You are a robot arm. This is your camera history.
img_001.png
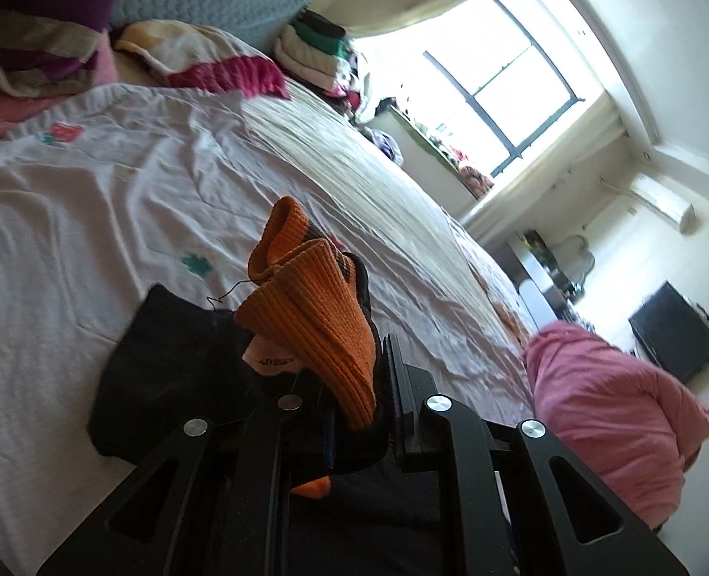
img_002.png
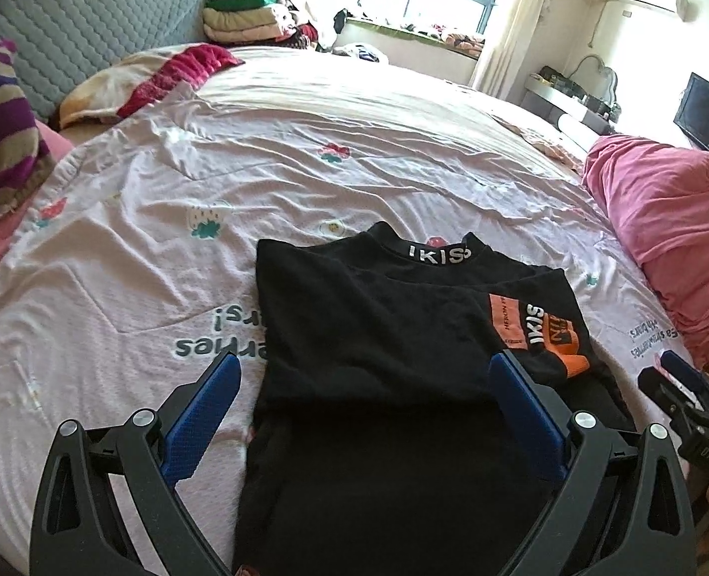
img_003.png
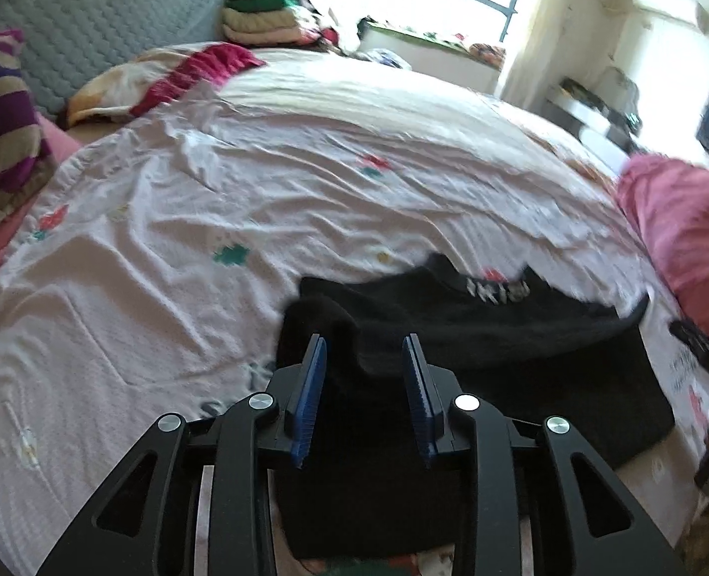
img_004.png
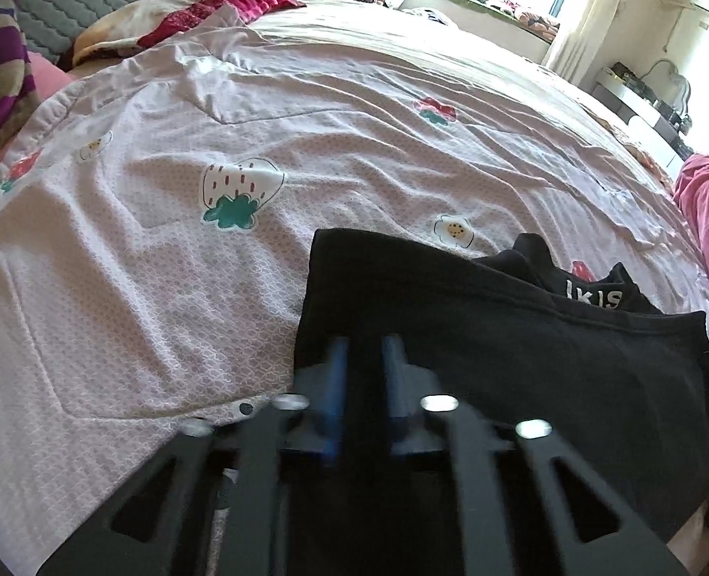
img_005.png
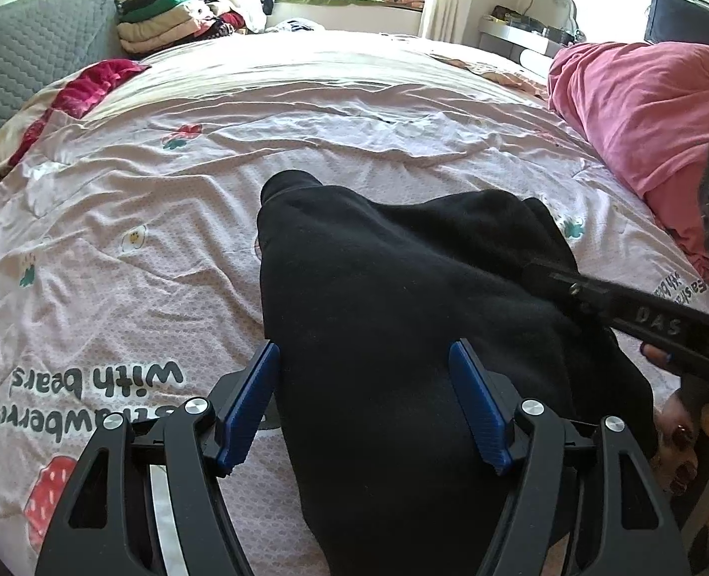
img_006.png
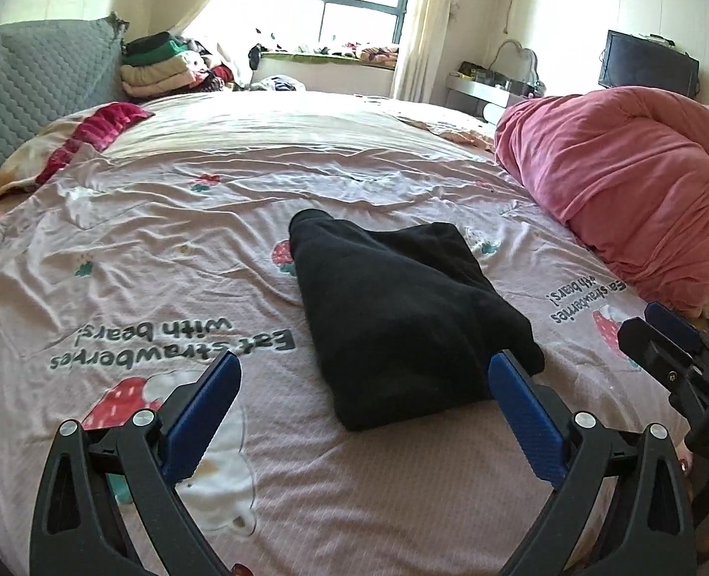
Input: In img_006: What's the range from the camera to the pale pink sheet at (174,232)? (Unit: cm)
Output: 37.2
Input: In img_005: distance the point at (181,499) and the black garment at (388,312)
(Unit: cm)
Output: 10.1
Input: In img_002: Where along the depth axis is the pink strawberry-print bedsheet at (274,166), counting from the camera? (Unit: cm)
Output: 42.4
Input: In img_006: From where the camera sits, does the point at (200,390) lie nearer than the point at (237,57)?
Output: Yes.
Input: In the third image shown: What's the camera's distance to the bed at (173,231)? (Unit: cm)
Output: 28.1
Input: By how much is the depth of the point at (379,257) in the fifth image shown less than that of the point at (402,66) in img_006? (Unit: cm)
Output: 214.7
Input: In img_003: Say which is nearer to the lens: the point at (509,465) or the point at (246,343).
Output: point at (509,465)
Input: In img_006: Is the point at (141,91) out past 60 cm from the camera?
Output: Yes.
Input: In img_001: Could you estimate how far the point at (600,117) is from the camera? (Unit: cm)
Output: 199.1
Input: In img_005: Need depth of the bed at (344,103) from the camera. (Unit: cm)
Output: 41.5
